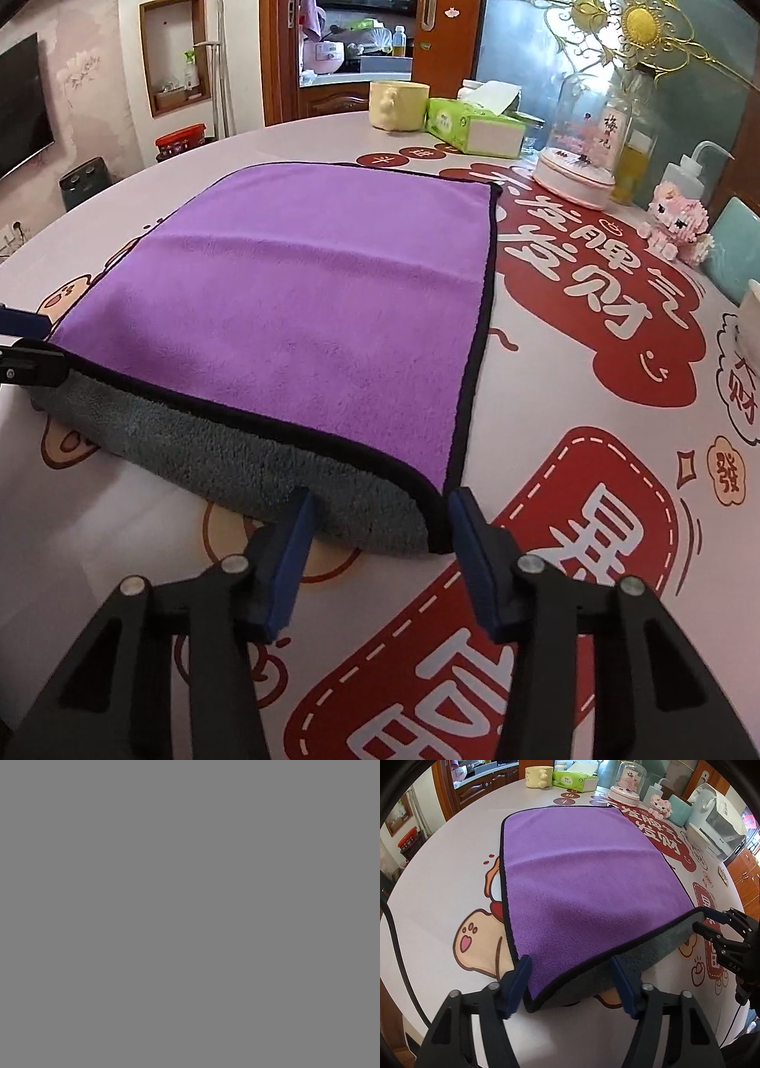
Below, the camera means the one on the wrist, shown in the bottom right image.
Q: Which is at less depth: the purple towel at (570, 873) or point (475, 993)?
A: Looks like point (475, 993).
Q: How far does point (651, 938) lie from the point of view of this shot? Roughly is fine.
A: The depth is 14 cm.
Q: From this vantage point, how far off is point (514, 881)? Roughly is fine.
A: Around 16 cm.
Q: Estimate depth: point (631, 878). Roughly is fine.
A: 18 cm.
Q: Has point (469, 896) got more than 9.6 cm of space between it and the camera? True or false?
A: true
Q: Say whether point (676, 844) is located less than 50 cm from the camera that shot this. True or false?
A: true
